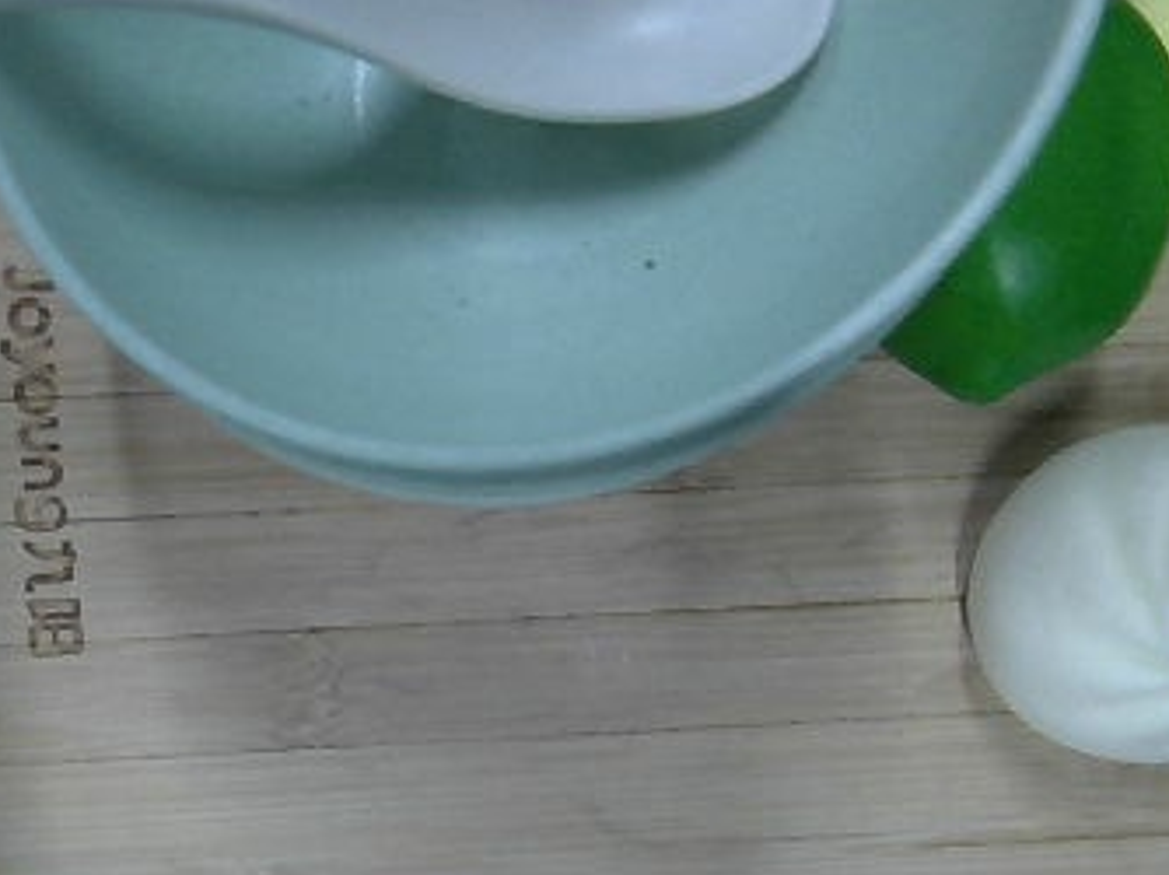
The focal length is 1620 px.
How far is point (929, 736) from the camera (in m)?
0.308
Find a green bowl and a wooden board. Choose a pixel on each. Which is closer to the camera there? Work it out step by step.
Green bowl: pixel (446, 302), depth ≈ 23.4 cm
Wooden board: pixel (645, 768), depth ≈ 30.7 cm
Depths: 23.4 < 30.7
Closer: green bowl
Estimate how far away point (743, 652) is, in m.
0.304
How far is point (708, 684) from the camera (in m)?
0.305
